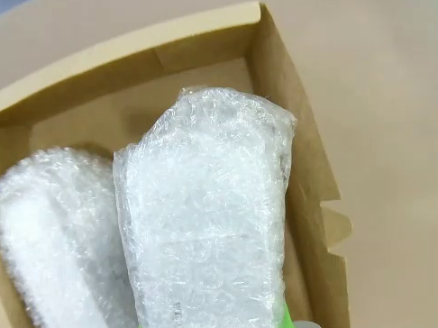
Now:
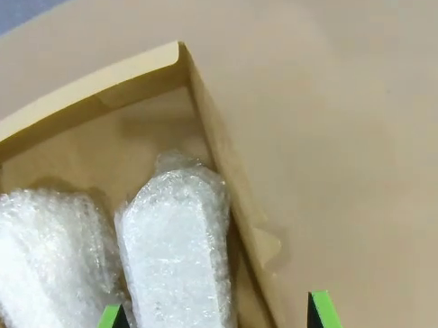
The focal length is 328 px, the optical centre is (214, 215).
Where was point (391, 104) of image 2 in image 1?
out of view
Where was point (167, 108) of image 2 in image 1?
[222, 79]
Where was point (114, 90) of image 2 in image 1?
[185, 44]
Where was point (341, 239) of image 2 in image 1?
[388, 232]
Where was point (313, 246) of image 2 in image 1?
[361, 237]
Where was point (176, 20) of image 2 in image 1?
out of view
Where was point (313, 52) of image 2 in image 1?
[370, 40]
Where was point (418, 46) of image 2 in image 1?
out of view
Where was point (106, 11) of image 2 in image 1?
out of view
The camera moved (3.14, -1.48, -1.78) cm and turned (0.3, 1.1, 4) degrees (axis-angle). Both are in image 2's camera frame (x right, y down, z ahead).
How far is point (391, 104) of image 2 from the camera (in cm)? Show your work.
Same point in image 1: out of view, so can't triangulate
Depth ≈ 24.7 cm
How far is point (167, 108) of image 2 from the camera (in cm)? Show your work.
Same point in image 1: (222, 79)
Lens distortion: too large to triangulate
Depth ≈ 24.1 cm
